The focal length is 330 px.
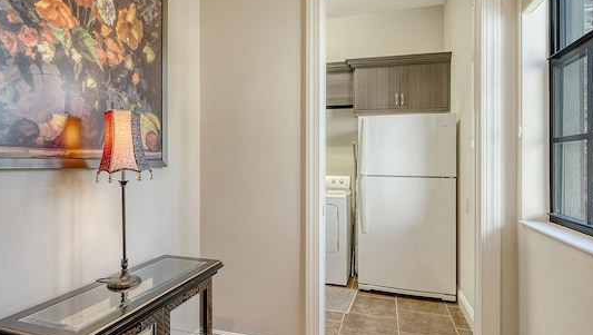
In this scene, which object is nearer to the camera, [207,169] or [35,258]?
[35,258]

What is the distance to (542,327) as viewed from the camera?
1.48 m

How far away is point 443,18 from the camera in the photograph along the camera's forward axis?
3751mm

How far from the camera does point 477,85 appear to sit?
179 cm

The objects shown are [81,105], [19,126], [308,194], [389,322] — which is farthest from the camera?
[389,322]

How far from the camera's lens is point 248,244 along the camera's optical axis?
6.95ft

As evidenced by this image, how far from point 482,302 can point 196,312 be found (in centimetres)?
154

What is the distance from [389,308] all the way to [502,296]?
1419 mm

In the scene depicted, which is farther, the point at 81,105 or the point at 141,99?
the point at 141,99

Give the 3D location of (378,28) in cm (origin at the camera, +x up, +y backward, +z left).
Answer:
(167, -399, -98)

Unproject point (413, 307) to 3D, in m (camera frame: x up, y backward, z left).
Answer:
(-1.28, -3.04, -1.06)

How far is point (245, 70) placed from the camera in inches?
82.8

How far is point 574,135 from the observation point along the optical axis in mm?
1455

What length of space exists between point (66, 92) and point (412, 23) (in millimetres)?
3719

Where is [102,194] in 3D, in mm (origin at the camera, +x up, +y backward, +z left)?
(-120, -1423, 877)

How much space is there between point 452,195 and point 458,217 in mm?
218

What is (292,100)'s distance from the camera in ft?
6.67

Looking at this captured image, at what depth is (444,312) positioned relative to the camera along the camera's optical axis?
2.94 metres

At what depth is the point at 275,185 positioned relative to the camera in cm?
207

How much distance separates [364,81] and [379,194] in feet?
4.08

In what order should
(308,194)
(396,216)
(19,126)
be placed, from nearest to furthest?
(19,126) < (308,194) < (396,216)

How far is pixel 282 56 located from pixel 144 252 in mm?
1399
